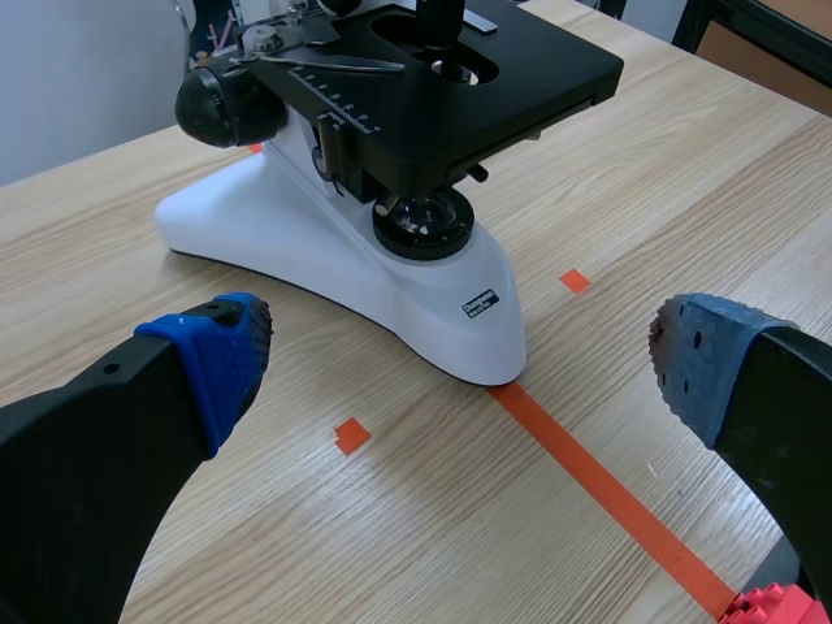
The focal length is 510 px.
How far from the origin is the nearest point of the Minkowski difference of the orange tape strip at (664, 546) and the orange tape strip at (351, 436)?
8.4 centimetres
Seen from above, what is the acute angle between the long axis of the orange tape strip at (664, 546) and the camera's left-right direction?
51°
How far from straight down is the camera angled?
38°
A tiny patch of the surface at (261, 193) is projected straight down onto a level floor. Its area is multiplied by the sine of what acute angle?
70°
